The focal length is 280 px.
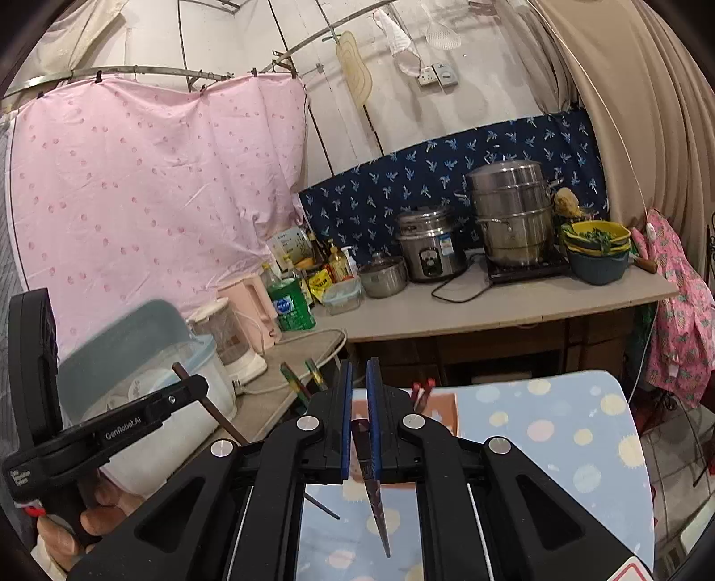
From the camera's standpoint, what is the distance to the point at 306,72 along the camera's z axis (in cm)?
108.3

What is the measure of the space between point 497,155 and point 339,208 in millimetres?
780

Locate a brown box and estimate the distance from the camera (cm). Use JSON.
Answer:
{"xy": [442, 413], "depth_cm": 35.0}

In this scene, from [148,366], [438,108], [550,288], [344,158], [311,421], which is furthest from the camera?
[344,158]

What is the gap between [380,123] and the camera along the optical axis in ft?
3.698

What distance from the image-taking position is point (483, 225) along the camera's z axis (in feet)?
2.588

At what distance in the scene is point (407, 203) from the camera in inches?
45.82

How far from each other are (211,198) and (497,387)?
105.6cm

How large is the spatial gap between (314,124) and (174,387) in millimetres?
1458

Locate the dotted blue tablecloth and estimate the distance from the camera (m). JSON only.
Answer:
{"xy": [558, 438], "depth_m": 0.312}

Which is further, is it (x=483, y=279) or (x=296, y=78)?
(x=296, y=78)

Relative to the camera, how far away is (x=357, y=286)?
41.06 inches

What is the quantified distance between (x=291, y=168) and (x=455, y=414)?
1277mm

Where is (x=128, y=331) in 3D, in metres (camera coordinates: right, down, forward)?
(-0.533, 0.071, 0.471)

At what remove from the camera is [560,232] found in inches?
30.57

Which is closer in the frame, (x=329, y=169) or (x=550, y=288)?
(x=550, y=288)

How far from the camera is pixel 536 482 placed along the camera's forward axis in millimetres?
49

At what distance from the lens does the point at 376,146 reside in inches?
46.82

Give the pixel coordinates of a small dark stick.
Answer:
(322,506)

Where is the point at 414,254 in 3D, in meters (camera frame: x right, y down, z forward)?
(0.197, -0.166, 0.977)
